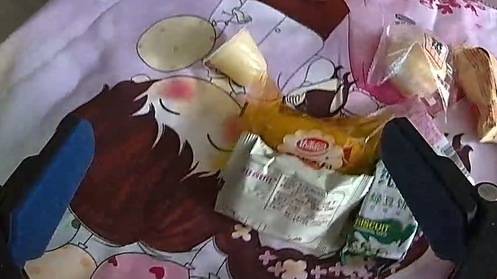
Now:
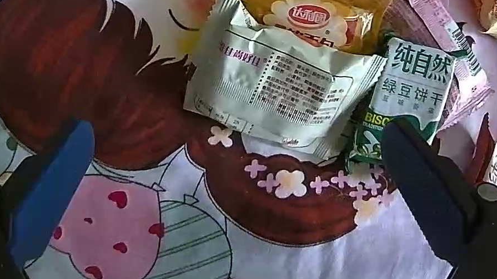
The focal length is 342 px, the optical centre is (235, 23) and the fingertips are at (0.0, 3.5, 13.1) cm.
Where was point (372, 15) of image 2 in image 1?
[365, 143]
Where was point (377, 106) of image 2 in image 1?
[365, 213]
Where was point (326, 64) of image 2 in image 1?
[322, 183]
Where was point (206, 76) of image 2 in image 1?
[231, 189]
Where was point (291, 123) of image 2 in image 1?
[295, 225]
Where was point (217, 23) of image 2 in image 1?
[241, 151]
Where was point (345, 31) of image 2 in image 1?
[341, 157]
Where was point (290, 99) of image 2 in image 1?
[294, 207]
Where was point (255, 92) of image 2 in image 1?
[267, 202]
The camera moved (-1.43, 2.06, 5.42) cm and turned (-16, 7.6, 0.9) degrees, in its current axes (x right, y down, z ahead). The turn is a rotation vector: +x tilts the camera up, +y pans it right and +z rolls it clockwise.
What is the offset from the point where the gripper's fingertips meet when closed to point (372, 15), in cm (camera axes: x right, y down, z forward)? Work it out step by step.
Same point in image 1: (365, 143)
Lens distortion: too large to triangulate
Depth by eye ≈ 16.8 cm
Right of the camera ≈ 7.2 cm
Down from the camera ≈ -0.4 cm
From the fingertips = (right, down, depth) - fingertips = (7.2, -0.4, 16.8) - (0.0, 3.5, 13.1) = (7.2, -3.9, 3.7) cm
Between the fingers? no
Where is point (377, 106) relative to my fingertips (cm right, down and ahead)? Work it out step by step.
Same point in image 1: (365, 213)
Lens distortion: too large to triangulate
Depth by eye ≈ 15.3 cm
Right of the camera ≈ 6.9 cm
Down from the camera ≈ 4.1 cm
From the fingertips = (right, down, depth) - fingertips = (6.9, 4.1, 15.3) - (0.0, 3.5, 13.1) = (6.9, 0.6, 2.2) cm
Between the fingers? no
